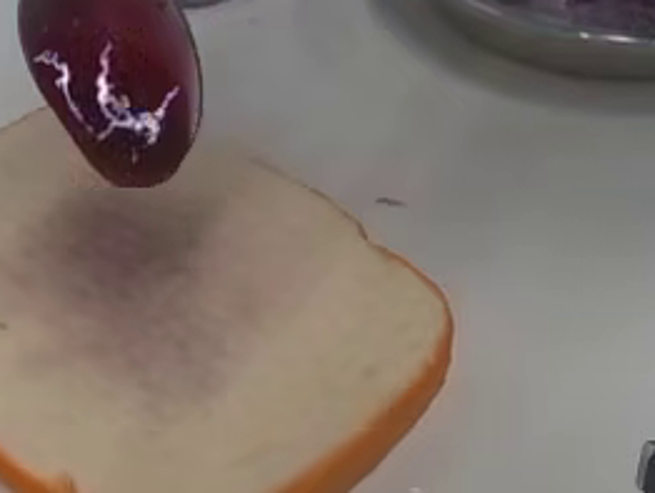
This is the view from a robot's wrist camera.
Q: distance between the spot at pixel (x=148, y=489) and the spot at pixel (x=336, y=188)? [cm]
11.3 centimetres
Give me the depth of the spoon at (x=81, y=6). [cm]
15.8 centimetres
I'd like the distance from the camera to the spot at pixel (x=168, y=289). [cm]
21.4 centimetres
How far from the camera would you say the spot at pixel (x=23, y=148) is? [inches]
9.7 inches
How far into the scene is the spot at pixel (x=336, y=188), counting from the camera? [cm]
26.7 centimetres
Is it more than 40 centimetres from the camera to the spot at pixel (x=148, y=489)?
nope
